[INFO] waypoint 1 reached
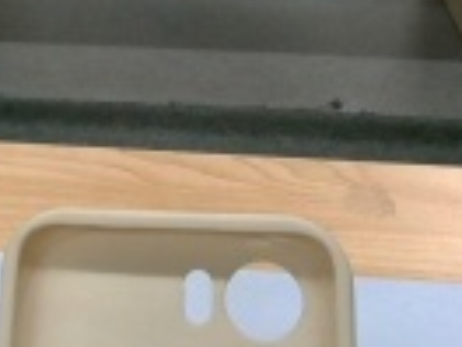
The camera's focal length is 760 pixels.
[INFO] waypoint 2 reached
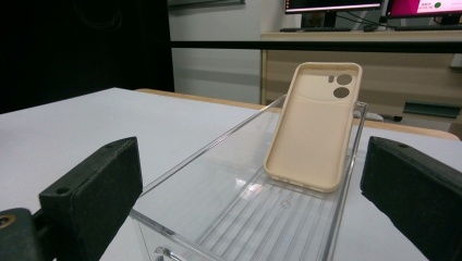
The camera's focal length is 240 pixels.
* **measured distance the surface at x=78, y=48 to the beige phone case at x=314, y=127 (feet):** 5.0
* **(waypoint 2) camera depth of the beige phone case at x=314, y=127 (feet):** 0.9
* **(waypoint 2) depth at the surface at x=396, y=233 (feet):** 0.6
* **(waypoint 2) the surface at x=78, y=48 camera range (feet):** 4.5
